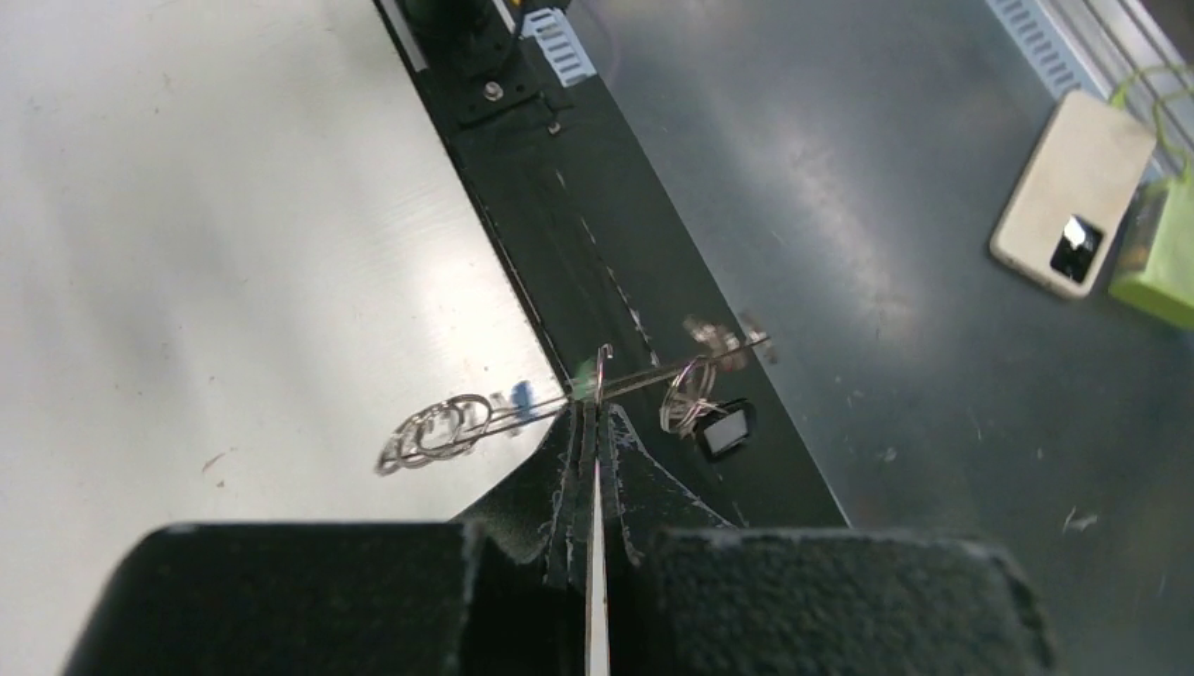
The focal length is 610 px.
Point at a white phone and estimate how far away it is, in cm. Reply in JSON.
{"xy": [1072, 197], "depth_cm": 46.5}
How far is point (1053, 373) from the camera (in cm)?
44.9
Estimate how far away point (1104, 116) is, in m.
0.481
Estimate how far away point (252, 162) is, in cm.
45.6
